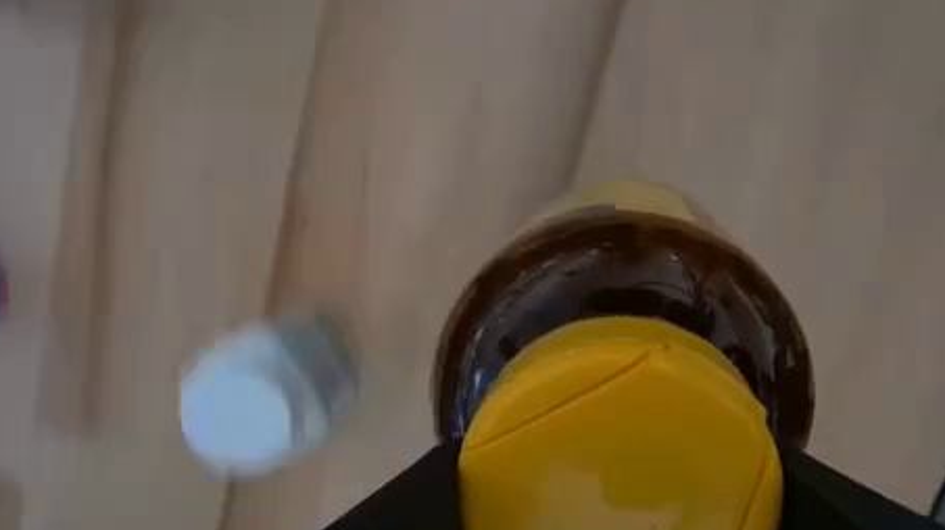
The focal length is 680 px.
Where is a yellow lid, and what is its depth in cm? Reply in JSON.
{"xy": [620, 462], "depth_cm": 8.8}
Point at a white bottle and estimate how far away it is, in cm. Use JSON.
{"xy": [268, 384], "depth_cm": 23.4}
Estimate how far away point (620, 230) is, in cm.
11.0
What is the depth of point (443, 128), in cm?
29.6
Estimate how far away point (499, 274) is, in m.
0.113
